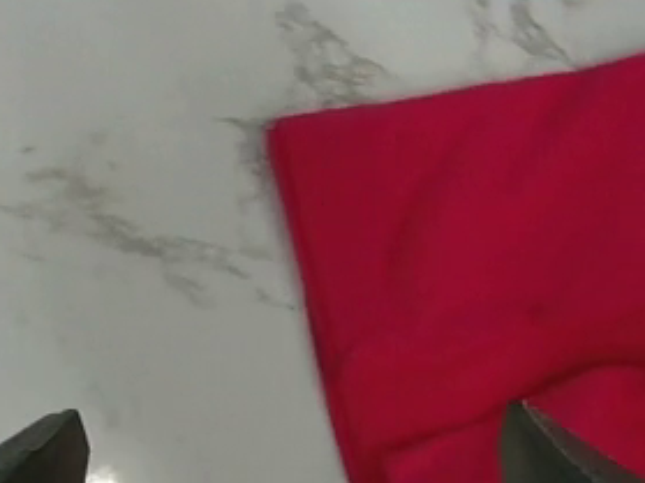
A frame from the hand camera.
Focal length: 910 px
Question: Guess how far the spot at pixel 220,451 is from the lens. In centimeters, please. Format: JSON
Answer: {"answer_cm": 32.8}

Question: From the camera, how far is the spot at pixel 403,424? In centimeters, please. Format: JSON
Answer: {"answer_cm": 33.5}

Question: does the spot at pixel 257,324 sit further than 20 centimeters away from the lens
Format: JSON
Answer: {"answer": true}

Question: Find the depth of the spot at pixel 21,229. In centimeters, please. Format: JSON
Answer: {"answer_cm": 32.6}

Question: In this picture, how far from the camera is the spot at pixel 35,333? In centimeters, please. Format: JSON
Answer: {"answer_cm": 32.2}

